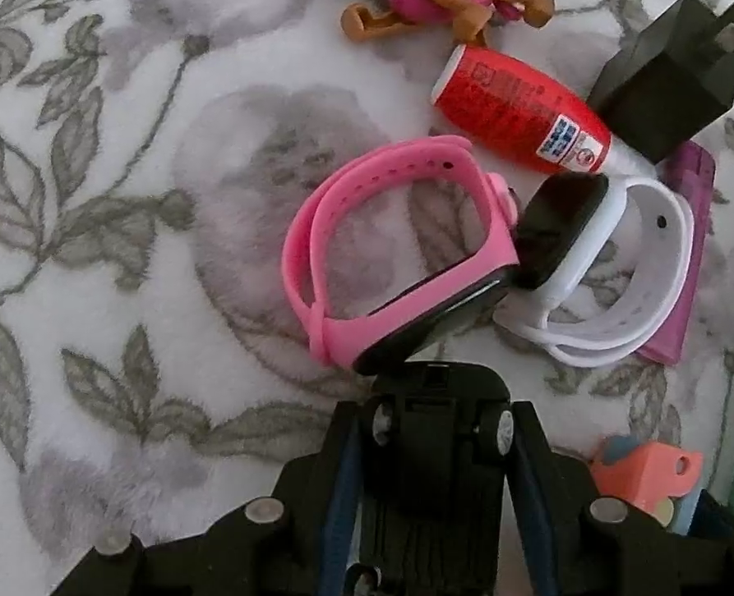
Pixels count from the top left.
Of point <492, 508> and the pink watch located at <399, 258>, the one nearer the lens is point <492, 508>.
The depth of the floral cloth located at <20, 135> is 5.1 in.
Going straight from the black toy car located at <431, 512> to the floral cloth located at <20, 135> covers 6.4 in.
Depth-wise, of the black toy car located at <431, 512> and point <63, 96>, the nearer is the black toy car located at <431, 512>.
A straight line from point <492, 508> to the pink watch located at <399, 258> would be 2.7 in long.
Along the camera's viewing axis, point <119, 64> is 5.3 in out.
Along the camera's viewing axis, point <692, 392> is 5.6 in out.
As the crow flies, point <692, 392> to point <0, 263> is 8.8 in.
